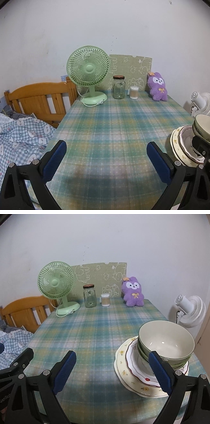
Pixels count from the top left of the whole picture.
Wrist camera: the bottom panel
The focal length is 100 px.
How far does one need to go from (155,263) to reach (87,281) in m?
0.542

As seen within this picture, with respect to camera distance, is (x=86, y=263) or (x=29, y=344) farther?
(x=86, y=263)

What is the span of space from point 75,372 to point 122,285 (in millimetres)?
593

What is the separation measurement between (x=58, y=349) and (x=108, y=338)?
20.0cm

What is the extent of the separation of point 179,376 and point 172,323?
19.2 centimetres

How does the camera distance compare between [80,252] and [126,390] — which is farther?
[80,252]

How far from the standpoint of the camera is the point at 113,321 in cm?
48.6

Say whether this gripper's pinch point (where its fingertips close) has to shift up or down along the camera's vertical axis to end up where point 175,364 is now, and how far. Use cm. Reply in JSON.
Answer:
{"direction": "down", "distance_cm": 3.4}

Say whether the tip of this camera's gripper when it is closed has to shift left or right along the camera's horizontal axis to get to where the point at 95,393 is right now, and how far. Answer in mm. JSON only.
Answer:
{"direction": "left", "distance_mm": 36}

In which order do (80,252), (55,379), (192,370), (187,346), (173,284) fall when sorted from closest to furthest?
1. (55,379)
2. (187,346)
3. (192,370)
4. (80,252)
5. (173,284)

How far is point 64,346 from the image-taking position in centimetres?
34.9

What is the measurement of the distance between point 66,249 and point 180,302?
925 mm

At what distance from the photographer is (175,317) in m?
0.843

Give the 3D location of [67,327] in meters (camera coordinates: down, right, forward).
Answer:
(0.041, -0.182, 0.461)

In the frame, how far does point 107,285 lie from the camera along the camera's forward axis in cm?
71.3

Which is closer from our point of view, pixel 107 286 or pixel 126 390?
pixel 126 390

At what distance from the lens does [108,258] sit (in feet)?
2.012

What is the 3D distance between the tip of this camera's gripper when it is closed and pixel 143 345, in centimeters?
6.5

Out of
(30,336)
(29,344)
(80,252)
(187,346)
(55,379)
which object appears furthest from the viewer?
(30,336)

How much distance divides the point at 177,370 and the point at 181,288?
0.949 meters

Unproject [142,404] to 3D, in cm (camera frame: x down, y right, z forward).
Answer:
(20.0, 8.4, 15.6)

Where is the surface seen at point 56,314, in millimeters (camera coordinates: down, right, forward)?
(-30, -308, 581)

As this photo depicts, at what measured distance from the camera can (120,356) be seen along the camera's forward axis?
0.251 m

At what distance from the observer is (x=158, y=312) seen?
0.542m

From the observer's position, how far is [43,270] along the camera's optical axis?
412 millimetres

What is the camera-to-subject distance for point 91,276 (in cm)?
68.0

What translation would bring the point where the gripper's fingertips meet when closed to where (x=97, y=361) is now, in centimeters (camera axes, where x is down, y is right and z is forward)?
(8.8, -3.6, 16.0)
